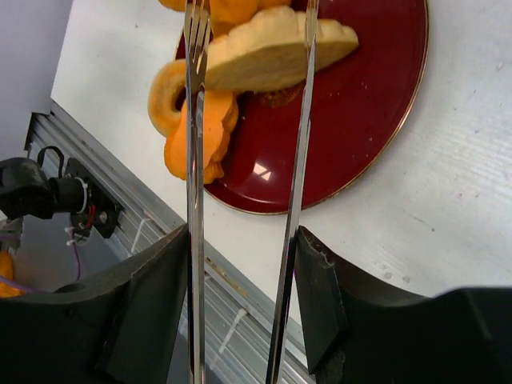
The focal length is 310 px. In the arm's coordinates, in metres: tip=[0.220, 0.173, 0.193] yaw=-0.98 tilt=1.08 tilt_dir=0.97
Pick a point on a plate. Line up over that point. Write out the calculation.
Plate: at (365, 94)
Going straight down, the gripper lands at: (358, 225)
Error right in the picture ≈ 0.011 m
Error up in the picture ≈ 0.121 m
Picture right, in the arm's axes = (cos(yaw), sin(yaw)) = (cos(-0.98), sin(-0.98)) = (0.557, -0.830)
Picture up, in the arm's axes = (-sin(yaw), cos(yaw)) = (0.830, 0.557)
Move = error right × picture right + error up × picture up = 0.011 × (0.557, -0.830) + 0.121 × (0.830, 0.557) = (0.107, 0.058) m
Target = tip + move = (0.220, 0.173) + (0.107, 0.058) = (0.327, 0.231) m
Length of the move = √(0.107² + 0.058²) = 0.122 m
Lined up to begin with (within 0.02 m)? 0.122 ≥ 0.02, so no
